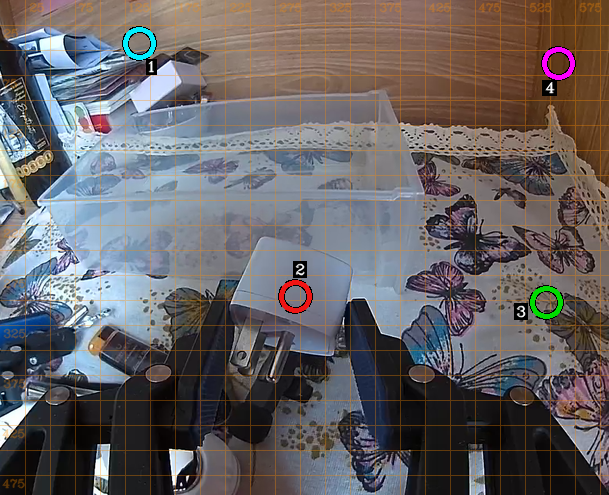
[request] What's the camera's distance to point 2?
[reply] 0.108 m
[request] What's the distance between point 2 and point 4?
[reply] 0.381 m
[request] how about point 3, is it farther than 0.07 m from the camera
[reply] yes
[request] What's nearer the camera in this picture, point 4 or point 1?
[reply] point 4
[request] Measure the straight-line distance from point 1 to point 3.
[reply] 0.532 m
